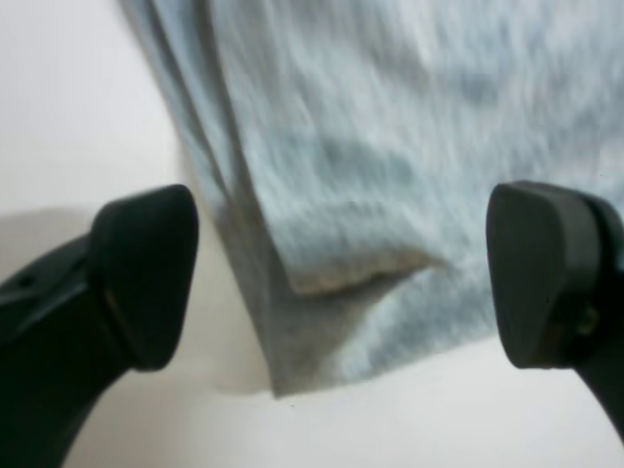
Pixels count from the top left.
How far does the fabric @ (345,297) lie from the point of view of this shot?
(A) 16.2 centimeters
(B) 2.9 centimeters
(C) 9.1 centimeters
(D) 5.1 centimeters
A
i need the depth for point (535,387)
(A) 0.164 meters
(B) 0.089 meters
A
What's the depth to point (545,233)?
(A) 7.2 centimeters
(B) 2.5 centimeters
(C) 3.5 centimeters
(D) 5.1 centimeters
A
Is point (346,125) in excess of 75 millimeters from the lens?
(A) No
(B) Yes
B
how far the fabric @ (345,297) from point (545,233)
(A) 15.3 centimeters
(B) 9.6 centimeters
B
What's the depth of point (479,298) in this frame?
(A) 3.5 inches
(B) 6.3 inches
B
